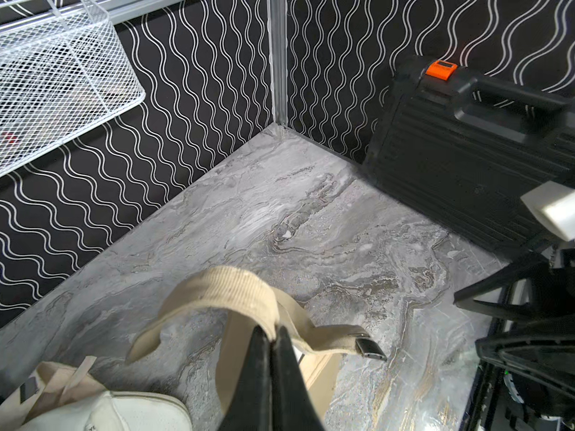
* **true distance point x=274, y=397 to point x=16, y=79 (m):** 0.386
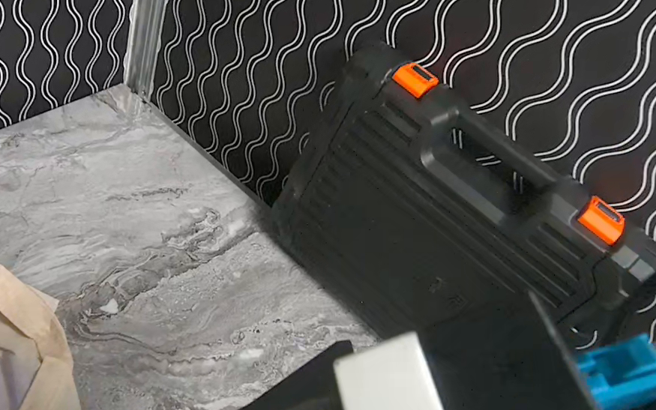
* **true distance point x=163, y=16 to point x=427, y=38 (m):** 0.440
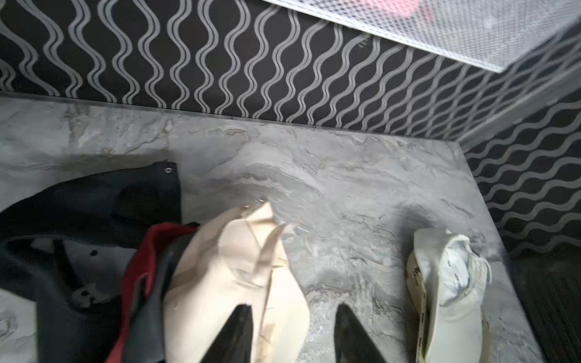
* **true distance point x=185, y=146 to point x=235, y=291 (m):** 0.298
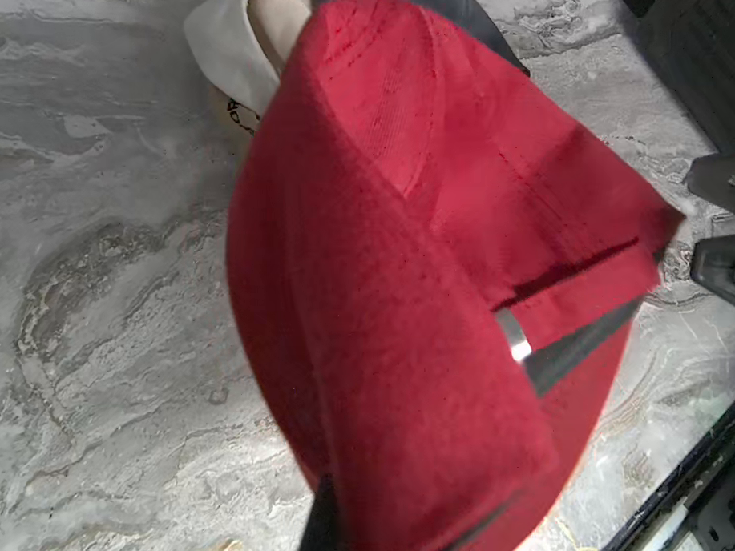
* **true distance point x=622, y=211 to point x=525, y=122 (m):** 0.061
